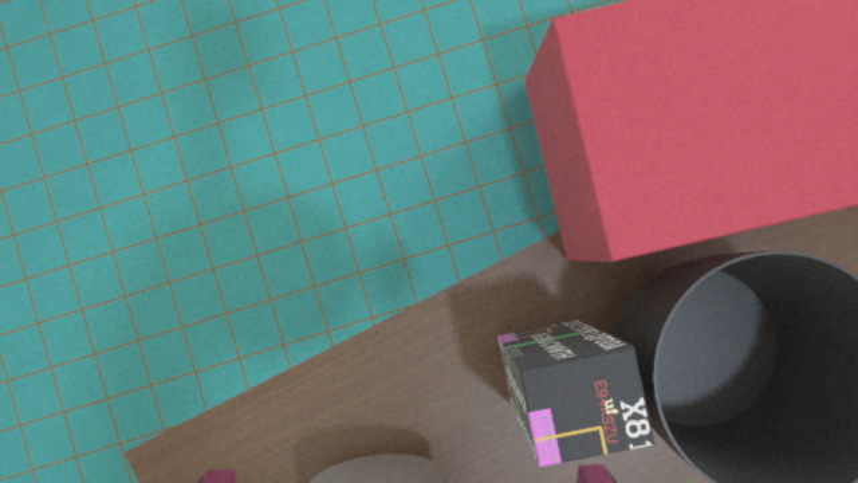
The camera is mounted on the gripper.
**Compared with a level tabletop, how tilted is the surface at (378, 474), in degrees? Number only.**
90

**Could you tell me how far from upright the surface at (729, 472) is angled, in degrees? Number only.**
2

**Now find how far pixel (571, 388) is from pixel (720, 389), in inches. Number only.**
6

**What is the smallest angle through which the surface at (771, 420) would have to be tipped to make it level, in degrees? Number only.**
82

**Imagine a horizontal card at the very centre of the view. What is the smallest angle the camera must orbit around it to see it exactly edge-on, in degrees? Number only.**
88

